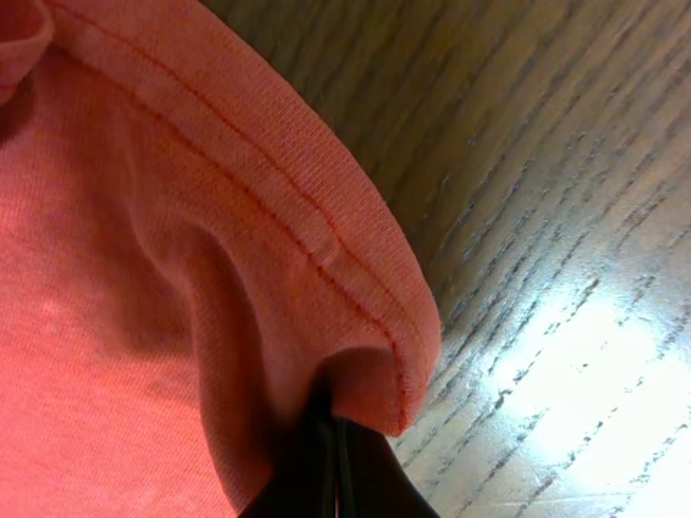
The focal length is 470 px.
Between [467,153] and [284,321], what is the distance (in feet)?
0.144

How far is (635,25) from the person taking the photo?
2.68 inches

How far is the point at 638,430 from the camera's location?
92mm

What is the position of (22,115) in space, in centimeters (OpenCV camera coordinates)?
(-5.8, -2.6, 8.1)

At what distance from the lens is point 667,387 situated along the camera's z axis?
0.289 feet

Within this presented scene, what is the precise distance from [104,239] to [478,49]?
0.247ft

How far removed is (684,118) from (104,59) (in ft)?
0.306

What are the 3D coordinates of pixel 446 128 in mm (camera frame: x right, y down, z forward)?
(16, -21, 76)

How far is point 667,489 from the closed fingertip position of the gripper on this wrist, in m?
0.070

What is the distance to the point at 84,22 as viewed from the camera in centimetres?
7.5

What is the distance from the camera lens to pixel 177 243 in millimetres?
85

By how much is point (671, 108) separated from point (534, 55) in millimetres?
22

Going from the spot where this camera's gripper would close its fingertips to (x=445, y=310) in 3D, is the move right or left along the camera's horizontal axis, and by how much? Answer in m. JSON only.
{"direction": "right", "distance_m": 0.021}

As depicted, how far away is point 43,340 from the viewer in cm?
10.0

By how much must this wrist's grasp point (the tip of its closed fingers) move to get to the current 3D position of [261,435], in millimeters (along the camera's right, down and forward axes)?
(-15, 3, 3)

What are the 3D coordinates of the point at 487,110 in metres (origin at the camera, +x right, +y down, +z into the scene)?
(0.022, -0.024, 0.074)

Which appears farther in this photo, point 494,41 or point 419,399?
point 419,399

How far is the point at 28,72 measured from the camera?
79mm

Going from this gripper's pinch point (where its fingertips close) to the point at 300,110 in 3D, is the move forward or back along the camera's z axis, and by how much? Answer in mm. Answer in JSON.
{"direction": "back", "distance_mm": 19}

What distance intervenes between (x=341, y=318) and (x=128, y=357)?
0.049m

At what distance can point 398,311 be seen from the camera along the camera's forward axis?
8.4 cm

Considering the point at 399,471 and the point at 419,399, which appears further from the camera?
the point at 419,399

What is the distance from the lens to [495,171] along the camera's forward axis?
0.078 meters

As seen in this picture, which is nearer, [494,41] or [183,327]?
[494,41]
